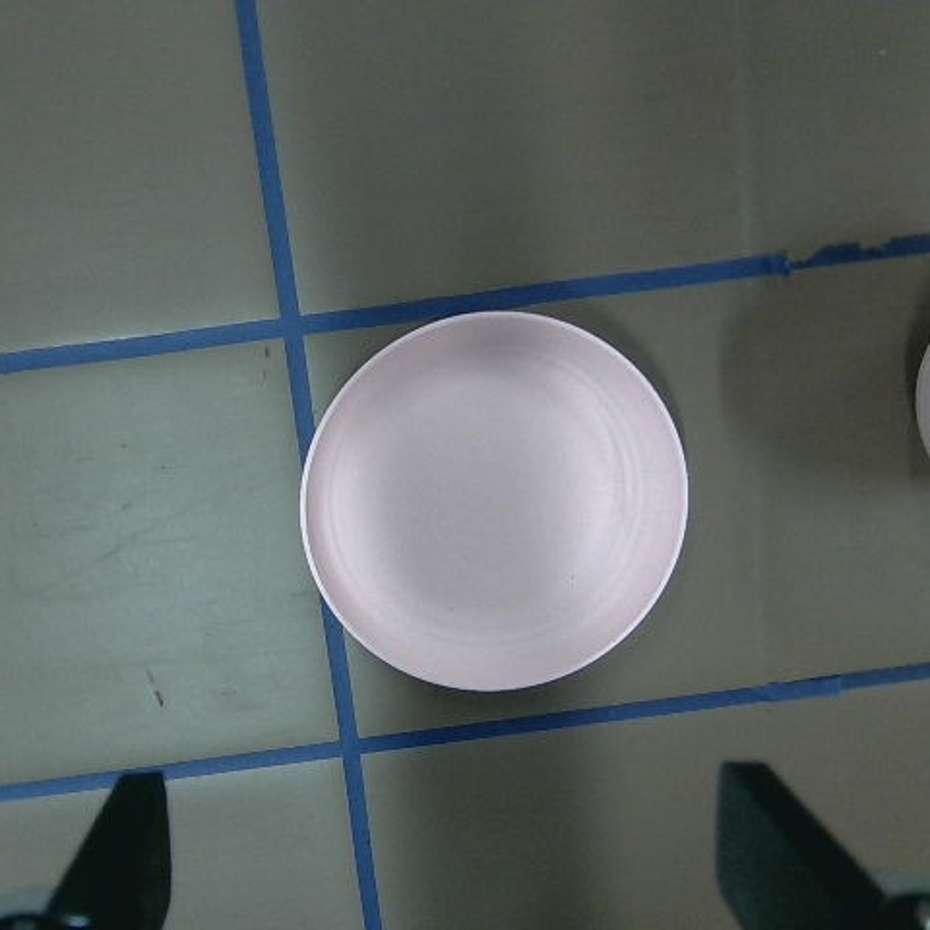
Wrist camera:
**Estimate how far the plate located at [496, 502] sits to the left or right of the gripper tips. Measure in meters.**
0.058 m to the right

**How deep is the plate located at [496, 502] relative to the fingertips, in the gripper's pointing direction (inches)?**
About 12.8 in

